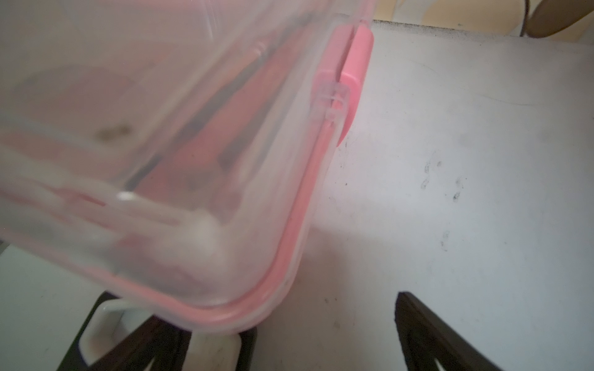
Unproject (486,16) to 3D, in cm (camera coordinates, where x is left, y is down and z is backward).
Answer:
(-28.0, -23.3, -30.3)

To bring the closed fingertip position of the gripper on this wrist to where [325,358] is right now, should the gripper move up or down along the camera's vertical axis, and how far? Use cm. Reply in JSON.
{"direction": "down", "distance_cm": 4.1}

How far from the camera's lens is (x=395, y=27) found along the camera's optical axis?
0.990 feet

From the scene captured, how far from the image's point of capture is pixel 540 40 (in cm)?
28.2

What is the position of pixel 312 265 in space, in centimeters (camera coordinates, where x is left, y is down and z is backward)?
(-1.1, 5.1, -14.0)

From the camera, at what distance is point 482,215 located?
0.517 feet

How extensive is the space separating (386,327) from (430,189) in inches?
4.11

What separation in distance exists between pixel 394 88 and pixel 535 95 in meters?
0.153

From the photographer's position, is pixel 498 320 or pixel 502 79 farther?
pixel 502 79

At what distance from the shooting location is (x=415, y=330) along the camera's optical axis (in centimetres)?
8.0

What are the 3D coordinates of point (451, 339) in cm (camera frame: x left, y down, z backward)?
(-5.0, 4.6, -6.6)

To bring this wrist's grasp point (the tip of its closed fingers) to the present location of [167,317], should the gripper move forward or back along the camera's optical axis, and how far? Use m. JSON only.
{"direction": "back", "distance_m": 0.033}

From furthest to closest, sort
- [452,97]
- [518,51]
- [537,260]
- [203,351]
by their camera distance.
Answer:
[518,51] → [452,97] → [537,260] → [203,351]

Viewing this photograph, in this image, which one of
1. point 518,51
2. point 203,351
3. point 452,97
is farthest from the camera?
point 518,51

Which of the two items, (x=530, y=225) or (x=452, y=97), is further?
(x=452, y=97)

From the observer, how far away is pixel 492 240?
148 mm

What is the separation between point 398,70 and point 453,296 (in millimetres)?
230

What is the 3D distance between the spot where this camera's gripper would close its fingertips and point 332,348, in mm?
48

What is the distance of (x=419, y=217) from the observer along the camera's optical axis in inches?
6.16

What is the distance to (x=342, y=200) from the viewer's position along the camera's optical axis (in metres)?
0.163

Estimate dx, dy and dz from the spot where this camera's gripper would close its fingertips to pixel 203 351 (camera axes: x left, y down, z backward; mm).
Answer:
(50, 34, -17)

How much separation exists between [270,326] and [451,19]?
1.467 ft

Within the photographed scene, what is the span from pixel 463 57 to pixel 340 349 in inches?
13.30

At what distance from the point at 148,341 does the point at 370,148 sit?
0.186m

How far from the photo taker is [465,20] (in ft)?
1.023

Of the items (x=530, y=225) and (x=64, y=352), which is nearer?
(x=64, y=352)

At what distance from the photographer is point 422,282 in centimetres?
13.5
